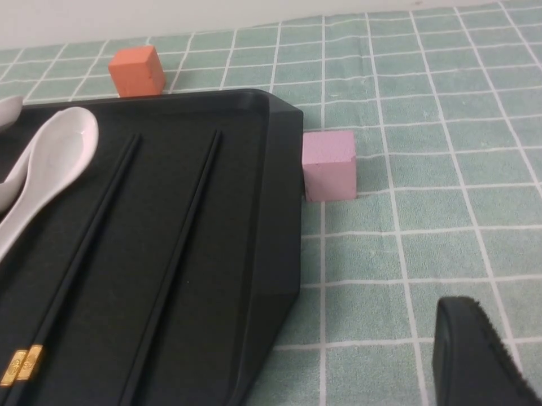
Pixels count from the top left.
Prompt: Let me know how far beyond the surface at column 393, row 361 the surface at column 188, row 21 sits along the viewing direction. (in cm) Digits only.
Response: 36.6

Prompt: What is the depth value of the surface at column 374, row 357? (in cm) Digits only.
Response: 26.3

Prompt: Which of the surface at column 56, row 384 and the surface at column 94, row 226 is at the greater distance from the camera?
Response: surface at column 94, row 226

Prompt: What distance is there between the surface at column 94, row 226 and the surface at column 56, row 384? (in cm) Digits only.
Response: 12.1

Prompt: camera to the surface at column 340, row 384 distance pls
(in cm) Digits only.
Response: 25.4

